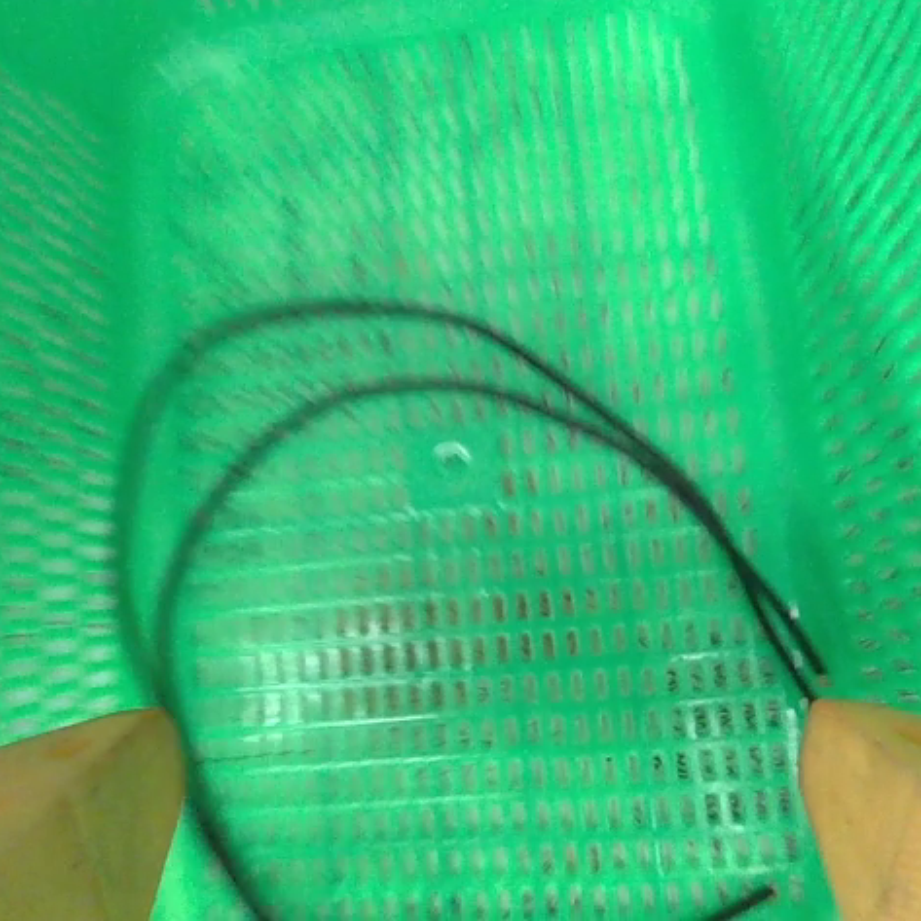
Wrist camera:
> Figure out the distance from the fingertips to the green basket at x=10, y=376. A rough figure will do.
0.17 m
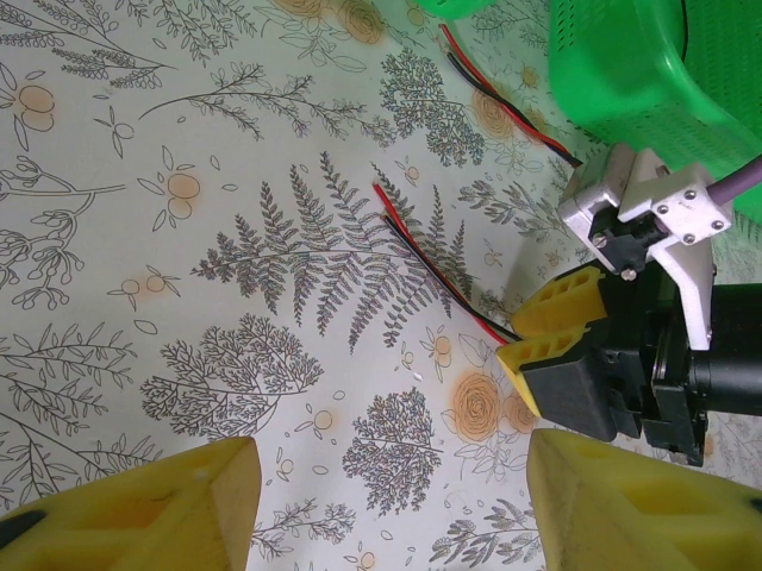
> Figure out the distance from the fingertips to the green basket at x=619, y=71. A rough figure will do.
0.29 m
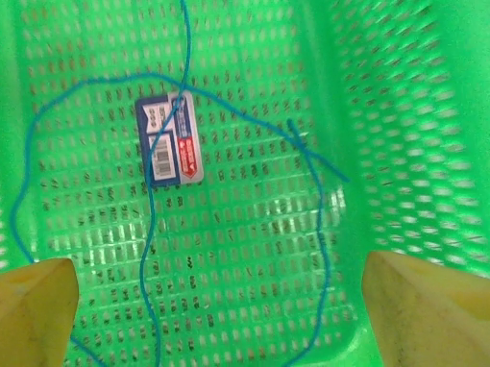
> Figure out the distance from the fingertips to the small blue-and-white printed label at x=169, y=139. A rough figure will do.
0.14 m
